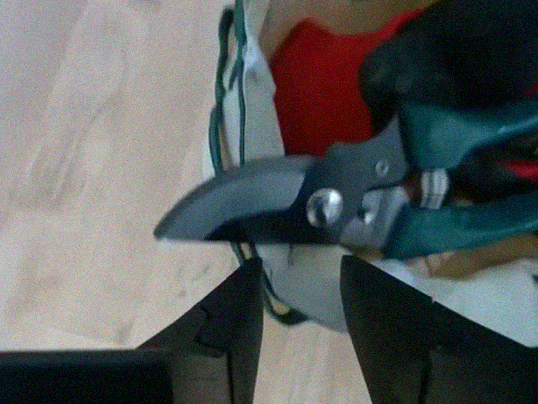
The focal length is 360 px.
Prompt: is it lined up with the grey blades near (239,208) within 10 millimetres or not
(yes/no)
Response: No.

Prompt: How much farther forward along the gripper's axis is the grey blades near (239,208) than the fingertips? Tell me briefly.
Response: Estimated 12 millimetres.

